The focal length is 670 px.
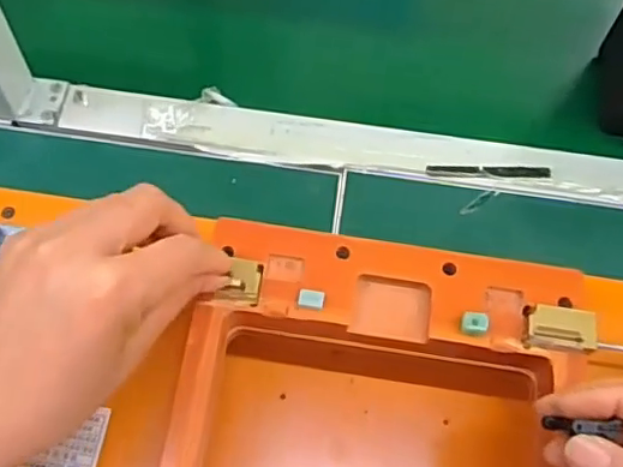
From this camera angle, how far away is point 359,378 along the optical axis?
41.0cm

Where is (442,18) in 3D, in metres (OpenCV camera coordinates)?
(0.303, -0.493, 1.611)

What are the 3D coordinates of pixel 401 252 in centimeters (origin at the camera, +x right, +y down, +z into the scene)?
(4.7, 1.1, 35.7)

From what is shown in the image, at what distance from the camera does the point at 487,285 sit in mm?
351

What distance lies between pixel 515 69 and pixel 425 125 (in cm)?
33.9

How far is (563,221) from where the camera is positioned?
0.489 metres

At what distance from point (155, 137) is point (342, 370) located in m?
0.223

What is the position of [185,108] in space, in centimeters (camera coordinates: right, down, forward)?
(-9.5, -9.2, 50.9)

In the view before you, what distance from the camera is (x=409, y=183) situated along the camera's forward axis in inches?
19.48

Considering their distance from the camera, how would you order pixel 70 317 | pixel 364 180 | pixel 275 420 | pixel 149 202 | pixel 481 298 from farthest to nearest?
pixel 364 180, pixel 275 420, pixel 481 298, pixel 149 202, pixel 70 317

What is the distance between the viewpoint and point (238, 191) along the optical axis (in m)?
0.495

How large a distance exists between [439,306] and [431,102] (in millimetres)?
1230

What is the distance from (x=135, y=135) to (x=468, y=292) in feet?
0.916

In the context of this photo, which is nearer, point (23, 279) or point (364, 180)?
point (23, 279)

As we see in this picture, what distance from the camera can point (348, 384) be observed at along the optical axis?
0.409 meters

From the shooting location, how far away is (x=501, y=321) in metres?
0.343

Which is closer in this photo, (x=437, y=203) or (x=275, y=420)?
(x=275, y=420)

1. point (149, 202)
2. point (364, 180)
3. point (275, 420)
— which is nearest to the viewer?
point (149, 202)

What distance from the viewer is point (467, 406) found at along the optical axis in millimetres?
398

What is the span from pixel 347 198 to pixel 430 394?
15.8cm

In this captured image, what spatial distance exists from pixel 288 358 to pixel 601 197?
0.259 metres

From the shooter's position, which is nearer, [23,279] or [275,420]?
[23,279]

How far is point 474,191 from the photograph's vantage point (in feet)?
1.621
